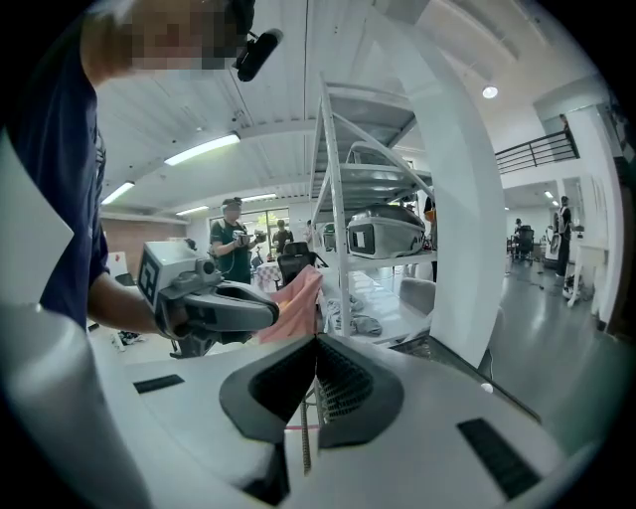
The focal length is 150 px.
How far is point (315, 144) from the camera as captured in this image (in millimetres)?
942

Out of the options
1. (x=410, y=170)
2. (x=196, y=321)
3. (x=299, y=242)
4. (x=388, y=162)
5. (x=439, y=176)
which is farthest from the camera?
(x=299, y=242)

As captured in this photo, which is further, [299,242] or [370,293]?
[299,242]

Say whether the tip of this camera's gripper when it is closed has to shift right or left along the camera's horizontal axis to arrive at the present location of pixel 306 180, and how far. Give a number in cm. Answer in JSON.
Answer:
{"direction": "left", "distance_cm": 32.0}

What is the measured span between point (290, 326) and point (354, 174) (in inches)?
46.11

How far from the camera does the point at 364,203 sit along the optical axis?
124.3cm

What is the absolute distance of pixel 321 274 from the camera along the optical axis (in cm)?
119.9

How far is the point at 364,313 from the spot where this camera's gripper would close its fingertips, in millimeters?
1010

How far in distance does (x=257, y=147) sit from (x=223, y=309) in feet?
9.999

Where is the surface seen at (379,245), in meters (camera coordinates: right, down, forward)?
(0.266, -0.054, 0.641)

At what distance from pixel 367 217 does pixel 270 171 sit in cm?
337.9

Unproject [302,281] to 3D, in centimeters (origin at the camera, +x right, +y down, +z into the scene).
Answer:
(-17.7, 26.2, 157.9)

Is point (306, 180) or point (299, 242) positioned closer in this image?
point (299, 242)

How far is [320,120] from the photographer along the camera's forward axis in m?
0.699

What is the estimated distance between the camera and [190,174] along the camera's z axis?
2365 millimetres

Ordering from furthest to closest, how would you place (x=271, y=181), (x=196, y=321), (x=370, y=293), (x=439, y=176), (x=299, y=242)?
(x=271, y=181) → (x=299, y=242) → (x=370, y=293) → (x=439, y=176) → (x=196, y=321)

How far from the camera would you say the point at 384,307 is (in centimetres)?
104.8

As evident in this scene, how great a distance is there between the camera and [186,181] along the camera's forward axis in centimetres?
253.6

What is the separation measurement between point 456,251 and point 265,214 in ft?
15.955

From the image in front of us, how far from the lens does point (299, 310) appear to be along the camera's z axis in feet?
3.837

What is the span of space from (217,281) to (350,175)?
688 mm

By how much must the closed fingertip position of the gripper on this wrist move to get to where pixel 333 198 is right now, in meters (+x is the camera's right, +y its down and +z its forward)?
(0.062, -0.281, 0.451)

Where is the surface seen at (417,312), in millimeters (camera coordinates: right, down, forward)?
(665, 374, 876)

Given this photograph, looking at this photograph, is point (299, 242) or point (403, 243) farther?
point (299, 242)

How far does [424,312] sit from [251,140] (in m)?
2.849

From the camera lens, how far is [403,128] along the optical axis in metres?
0.750

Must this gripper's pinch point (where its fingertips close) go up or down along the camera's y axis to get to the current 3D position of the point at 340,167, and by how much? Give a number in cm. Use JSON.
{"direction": "up", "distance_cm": 42.4}
